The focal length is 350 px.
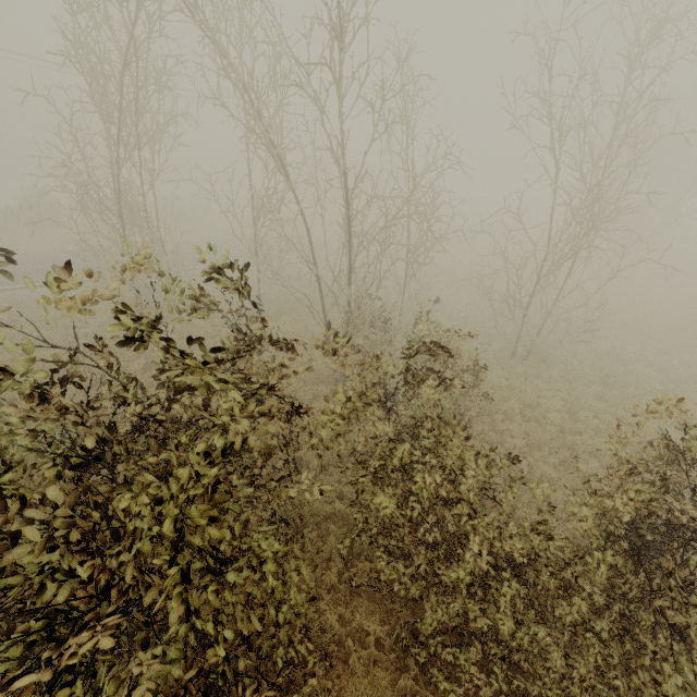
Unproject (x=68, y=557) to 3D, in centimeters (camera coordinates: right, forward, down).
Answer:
(-169, 210, 126)

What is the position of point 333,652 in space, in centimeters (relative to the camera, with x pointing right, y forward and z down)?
(-24, 560, 489)

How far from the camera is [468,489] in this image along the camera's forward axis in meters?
4.32

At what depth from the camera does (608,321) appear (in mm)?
18250

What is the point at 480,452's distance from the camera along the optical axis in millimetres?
4422

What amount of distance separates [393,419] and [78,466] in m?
3.84

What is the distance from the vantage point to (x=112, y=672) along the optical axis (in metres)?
2.12

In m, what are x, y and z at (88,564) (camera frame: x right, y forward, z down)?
(-1.63, 2.19, 1.36)

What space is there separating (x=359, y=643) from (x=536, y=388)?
34.0 ft

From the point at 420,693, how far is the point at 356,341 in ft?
21.1

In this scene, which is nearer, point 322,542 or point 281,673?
point 281,673

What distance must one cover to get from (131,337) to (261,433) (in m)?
1.01

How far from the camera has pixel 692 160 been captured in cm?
3169

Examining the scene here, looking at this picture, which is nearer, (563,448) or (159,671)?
(159,671)

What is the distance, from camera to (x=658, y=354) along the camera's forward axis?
15.9m

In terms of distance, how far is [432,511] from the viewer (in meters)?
5.54

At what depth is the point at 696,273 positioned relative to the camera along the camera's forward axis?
1119 inches

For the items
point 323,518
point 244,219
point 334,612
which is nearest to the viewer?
point 334,612

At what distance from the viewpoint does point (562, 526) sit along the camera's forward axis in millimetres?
8125

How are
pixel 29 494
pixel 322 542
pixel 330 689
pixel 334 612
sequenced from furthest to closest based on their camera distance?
1. pixel 322 542
2. pixel 334 612
3. pixel 330 689
4. pixel 29 494

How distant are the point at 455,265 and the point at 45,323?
2380 centimetres

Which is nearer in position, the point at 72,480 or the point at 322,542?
the point at 72,480

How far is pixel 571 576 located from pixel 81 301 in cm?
575
